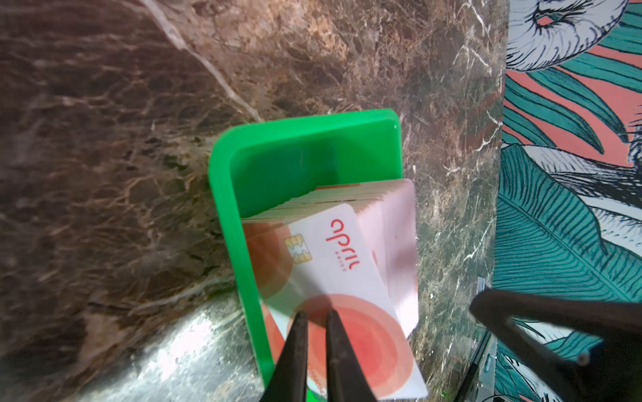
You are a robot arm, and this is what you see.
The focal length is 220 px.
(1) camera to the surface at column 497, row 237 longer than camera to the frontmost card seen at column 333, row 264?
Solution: Yes.
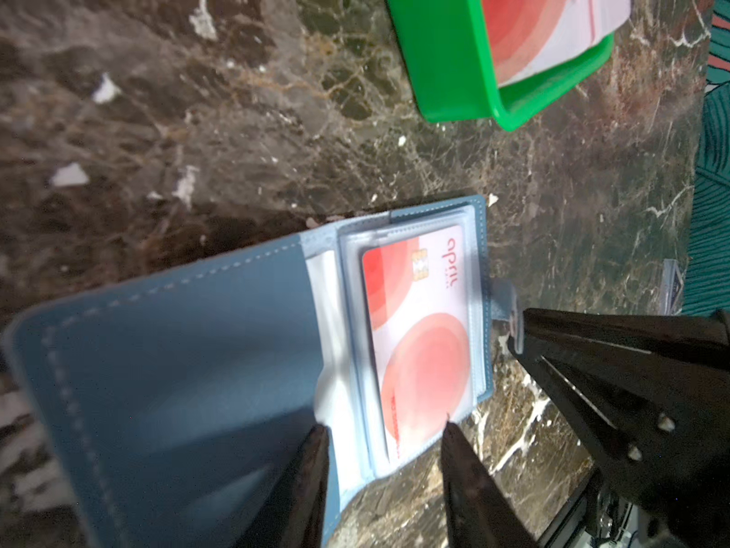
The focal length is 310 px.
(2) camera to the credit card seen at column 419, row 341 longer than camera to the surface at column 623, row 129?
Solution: No.
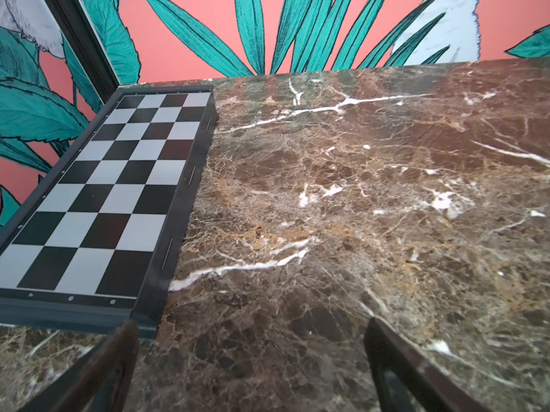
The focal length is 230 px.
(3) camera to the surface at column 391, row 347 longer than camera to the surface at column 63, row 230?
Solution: No.
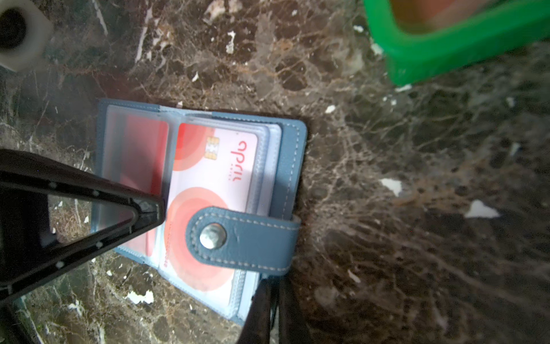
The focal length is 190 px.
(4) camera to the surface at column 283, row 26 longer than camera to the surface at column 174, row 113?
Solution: No.
